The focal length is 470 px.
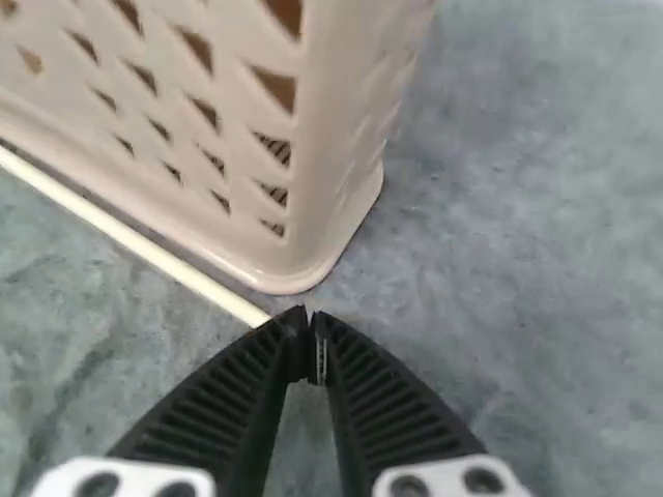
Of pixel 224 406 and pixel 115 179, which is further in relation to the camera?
pixel 115 179

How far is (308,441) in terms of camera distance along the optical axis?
0.129 m

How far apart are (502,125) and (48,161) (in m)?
0.171

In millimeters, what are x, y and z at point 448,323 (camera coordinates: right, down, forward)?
(39, 25, 150)

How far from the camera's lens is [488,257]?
16.3cm

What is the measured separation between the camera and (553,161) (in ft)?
0.613

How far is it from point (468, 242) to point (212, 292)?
89 mm

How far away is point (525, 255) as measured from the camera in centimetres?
16.4

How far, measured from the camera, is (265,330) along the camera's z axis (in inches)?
4.65

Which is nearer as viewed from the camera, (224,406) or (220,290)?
(224,406)

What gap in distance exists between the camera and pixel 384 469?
7.9 centimetres

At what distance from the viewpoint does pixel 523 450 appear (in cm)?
13.3

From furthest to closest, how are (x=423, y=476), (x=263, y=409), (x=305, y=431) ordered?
(x=305, y=431) > (x=263, y=409) > (x=423, y=476)

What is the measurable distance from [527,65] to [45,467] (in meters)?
0.234

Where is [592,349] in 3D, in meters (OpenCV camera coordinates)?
(0.084, 0.033, 0.149)

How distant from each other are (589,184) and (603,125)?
3.5 centimetres

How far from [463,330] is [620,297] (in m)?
0.057

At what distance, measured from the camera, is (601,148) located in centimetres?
19.2

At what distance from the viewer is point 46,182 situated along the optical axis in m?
0.161

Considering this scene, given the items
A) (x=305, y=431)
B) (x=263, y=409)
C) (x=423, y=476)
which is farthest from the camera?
(x=305, y=431)

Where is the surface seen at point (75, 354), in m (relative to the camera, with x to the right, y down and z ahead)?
(-0.072, 0.032, 0.136)

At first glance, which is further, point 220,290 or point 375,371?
point 220,290

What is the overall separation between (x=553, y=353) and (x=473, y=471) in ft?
0.287
